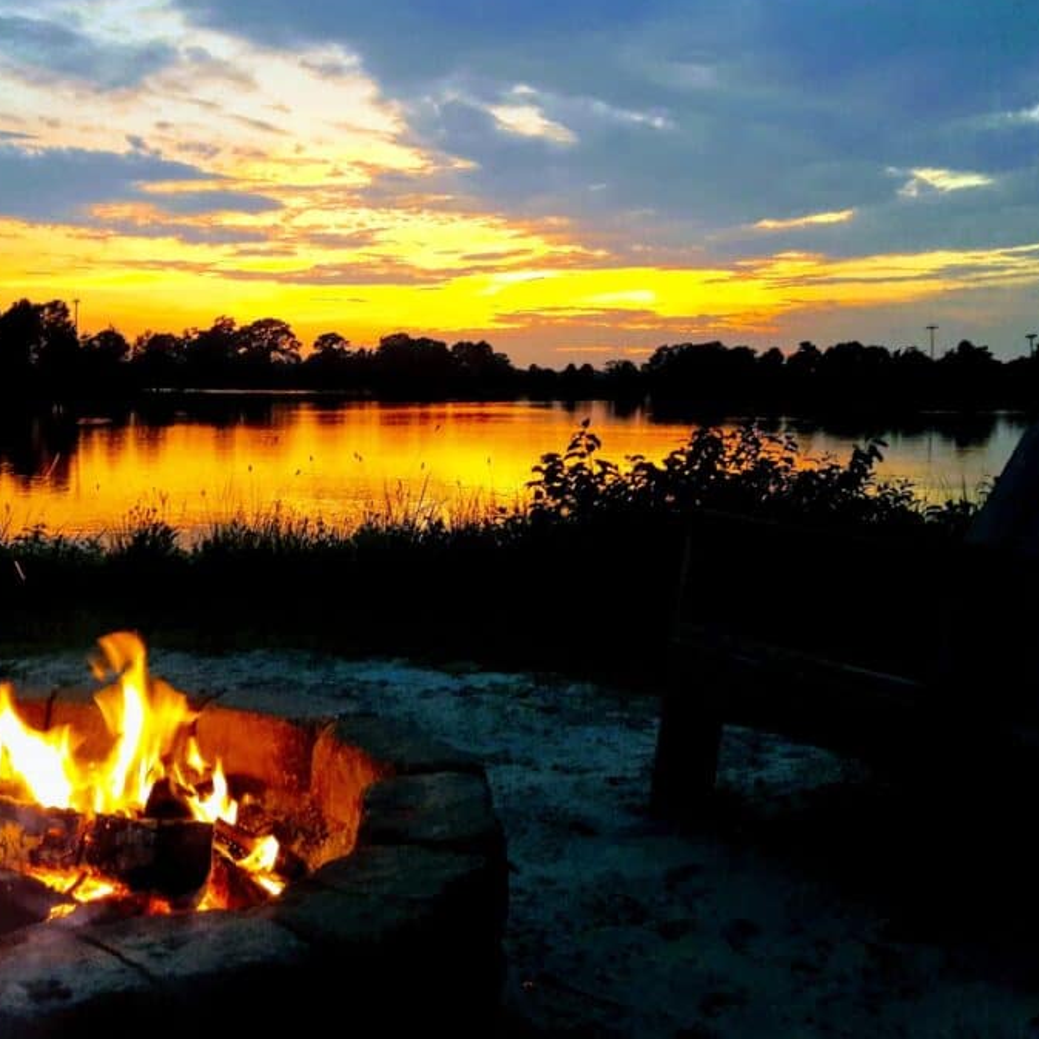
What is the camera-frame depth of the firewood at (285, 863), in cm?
343.3
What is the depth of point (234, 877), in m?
3.219
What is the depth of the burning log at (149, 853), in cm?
300.4
